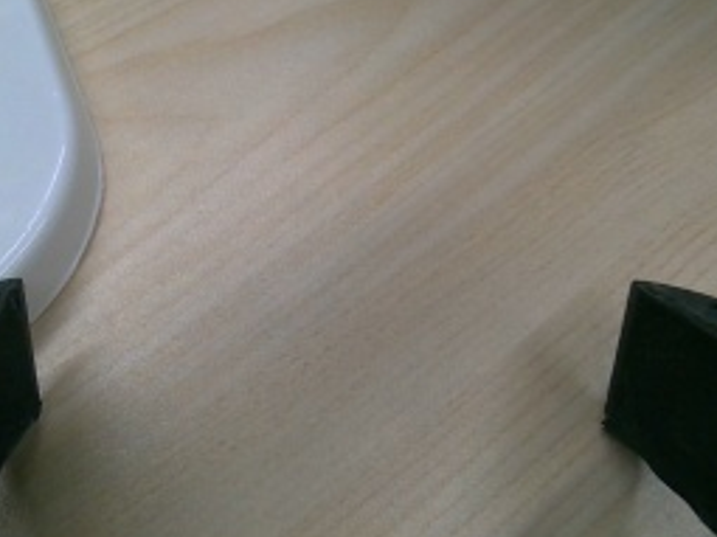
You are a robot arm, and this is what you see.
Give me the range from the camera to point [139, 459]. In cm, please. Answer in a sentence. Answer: The camera sees point [139, 459] at a depth of 9.1 cm.
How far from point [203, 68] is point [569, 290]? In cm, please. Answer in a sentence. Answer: The vector from point [569, 290] to point [203, 68] has a length of 8.5 cm.
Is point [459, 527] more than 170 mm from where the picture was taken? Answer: nope
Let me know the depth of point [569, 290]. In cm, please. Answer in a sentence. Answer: Point [569, 290] appears at a camera distance of 11.5 cm.
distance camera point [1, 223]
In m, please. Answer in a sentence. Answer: Point [1, 223] sits 0.091 m from the camera.
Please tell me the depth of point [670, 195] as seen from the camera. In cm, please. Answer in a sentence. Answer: In camera coordinates, point [670, 195] has a depth of 12.8 cm.
